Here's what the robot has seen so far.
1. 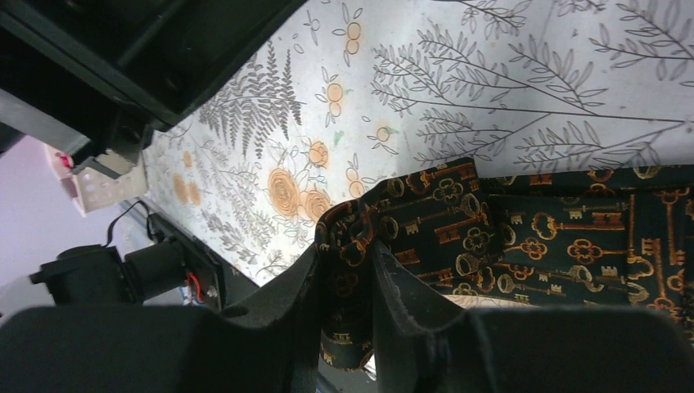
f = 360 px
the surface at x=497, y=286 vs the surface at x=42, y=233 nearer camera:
the surface at x=497, y=286
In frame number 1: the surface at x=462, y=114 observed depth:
16.5 cm
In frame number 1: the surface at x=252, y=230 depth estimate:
33.2 cm
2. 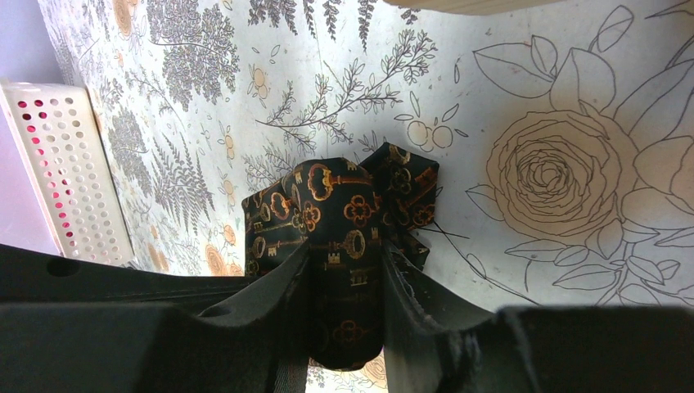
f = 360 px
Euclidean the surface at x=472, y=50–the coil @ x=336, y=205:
6.5 cm
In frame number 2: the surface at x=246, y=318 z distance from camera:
6.4 cm
